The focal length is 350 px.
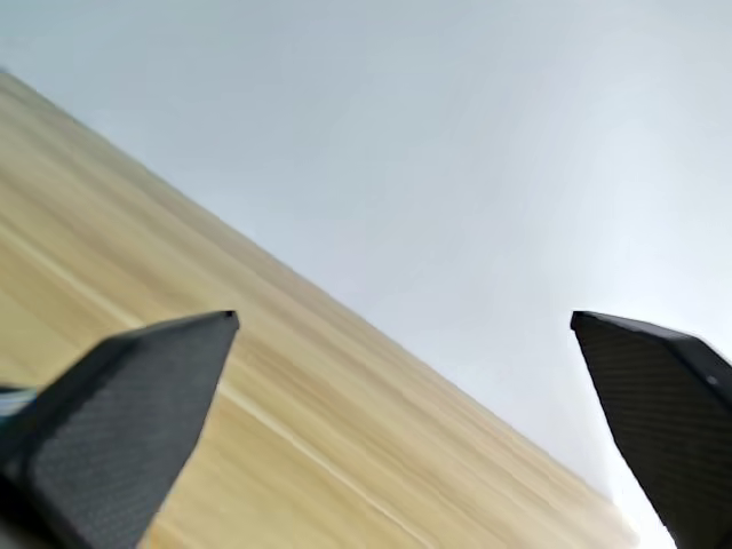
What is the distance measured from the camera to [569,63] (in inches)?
20.51

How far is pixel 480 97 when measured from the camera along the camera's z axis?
0.538 metres

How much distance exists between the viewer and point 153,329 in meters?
0.063

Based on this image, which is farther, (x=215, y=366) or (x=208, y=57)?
(x=208, y=57)

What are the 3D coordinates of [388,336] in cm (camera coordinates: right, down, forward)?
(2.4, 8.0, 66.5)

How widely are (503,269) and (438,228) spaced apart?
134 millimetres

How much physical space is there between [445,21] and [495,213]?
0.288 m

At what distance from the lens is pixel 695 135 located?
1.724 feet

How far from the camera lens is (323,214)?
0.598m

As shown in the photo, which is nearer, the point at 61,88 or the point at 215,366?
the point at 215,366

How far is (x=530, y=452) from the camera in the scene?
641 millimetres

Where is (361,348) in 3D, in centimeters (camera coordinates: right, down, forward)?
(-2.3, 8.8, 57.4)

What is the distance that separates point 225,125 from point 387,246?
0.328 metres

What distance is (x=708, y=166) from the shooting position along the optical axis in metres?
0.533

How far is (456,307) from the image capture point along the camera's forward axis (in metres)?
0.626

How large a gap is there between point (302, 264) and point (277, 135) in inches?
8.52

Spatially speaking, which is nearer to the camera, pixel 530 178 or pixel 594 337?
pixel 594 337

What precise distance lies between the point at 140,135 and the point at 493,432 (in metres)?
0.789

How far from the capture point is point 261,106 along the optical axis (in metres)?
0.556

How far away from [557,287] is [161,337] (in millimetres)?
643

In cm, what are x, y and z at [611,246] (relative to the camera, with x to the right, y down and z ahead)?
(38.9, -8.1, 57.7)
